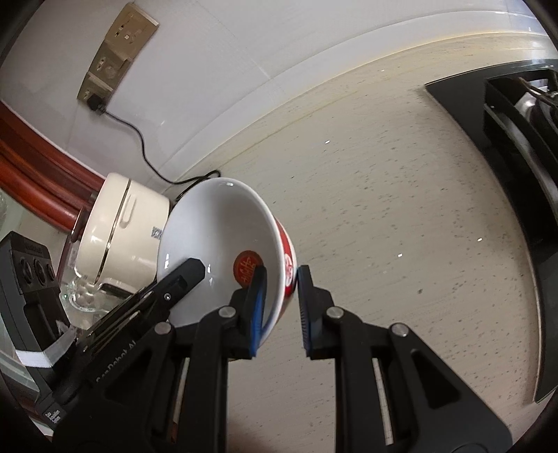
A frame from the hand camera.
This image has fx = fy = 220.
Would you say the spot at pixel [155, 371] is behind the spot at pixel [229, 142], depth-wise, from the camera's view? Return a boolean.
False

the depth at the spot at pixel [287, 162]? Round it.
38 cm.

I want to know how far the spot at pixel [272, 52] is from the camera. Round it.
29 cm.

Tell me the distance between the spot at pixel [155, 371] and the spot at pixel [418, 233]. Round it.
25 cm.

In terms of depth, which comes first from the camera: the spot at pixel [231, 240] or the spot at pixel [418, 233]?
The spot at pixel [231, 240].

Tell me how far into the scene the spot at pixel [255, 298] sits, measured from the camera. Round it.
9 cm.

